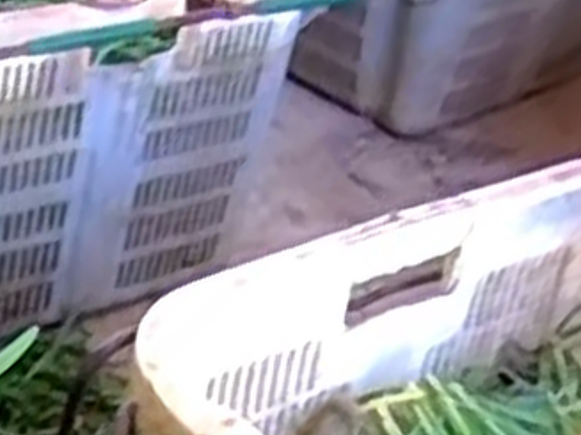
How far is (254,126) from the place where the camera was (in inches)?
50.07

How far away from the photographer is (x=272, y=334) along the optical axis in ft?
2.62

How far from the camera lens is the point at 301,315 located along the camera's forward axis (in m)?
0.81

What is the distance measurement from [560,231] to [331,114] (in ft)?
2.27

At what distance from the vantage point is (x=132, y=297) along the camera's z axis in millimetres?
1271

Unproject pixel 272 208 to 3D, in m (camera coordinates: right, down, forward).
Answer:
(-0.019, -0.010, 1.472)

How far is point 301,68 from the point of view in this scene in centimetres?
166.6

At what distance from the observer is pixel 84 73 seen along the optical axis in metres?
1.06

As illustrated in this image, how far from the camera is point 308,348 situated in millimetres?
829

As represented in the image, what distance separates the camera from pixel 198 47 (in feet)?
3.70

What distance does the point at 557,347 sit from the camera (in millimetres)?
967

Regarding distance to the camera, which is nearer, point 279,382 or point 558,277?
point 279,382

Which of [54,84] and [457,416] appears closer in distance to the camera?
[457,416]

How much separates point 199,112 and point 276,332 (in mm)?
431

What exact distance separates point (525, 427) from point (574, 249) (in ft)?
0.49

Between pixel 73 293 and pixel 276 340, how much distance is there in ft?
1.52

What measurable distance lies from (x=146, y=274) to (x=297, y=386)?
462mm

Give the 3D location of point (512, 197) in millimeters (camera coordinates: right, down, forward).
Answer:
(142, -13, 900)

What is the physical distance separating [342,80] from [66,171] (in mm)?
602

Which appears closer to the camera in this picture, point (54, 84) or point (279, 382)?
point (279, 382)

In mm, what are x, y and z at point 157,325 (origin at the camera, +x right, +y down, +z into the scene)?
(-69, 56, 707)
